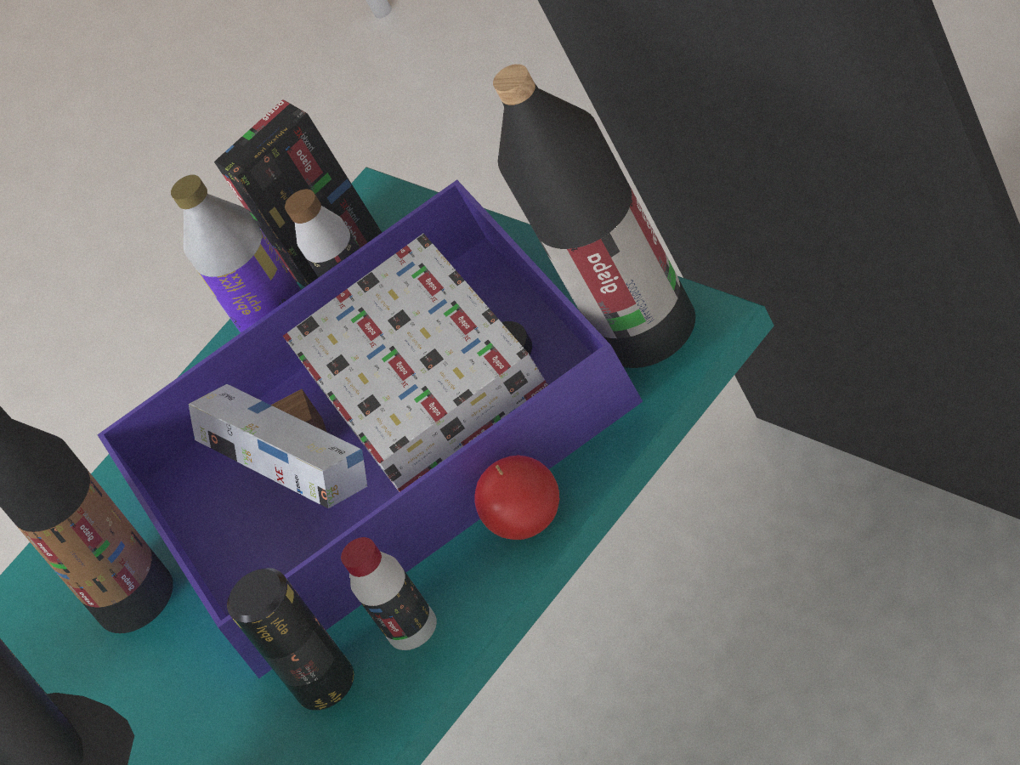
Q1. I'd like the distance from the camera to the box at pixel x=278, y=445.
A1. Around 235 cm

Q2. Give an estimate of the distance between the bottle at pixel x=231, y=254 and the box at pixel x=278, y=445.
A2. Around 22 cm

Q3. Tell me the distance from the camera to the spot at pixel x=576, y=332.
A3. Around 241 cm

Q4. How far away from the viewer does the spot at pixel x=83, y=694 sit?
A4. Around 239 cm

